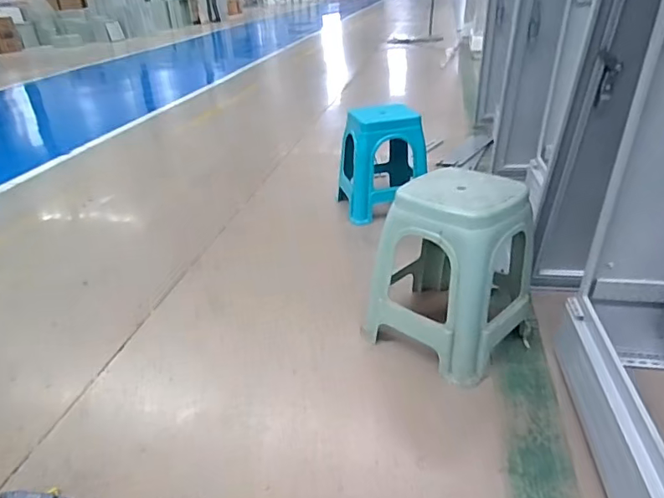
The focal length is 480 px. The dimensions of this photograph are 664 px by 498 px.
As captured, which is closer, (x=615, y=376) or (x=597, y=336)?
(x=615, y=376)

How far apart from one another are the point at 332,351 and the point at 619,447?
0.716m

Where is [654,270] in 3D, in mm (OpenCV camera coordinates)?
(791, 61, 1272)

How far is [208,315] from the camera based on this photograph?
5.060 ft

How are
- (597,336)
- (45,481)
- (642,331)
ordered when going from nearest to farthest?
(45,481)
(597,336)
(642,331)

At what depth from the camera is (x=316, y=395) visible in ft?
4.107

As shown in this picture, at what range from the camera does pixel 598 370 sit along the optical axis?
1.095 m

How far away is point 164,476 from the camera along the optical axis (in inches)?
40.39

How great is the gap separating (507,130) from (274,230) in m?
1.179

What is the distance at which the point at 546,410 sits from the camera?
1215mm

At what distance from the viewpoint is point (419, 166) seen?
2079 millimetres

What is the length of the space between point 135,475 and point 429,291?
1068 millimetres

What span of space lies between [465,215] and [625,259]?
0.473m

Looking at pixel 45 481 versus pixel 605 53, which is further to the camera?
pixel 605 53

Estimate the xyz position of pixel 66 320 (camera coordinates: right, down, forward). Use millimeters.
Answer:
(-887, 242, 1509)

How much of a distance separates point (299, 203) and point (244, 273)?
65.8 cm

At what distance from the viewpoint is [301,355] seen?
1.390 m

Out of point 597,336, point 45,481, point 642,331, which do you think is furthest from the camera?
point 642,331

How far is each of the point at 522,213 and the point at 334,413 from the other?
26.75 inches

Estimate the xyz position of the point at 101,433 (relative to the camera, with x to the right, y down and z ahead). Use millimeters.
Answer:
(-581, 465, 1128)

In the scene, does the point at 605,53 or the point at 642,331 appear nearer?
the point at 605,53

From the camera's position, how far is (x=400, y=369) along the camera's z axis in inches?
52.55

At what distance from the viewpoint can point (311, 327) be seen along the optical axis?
4.947ft
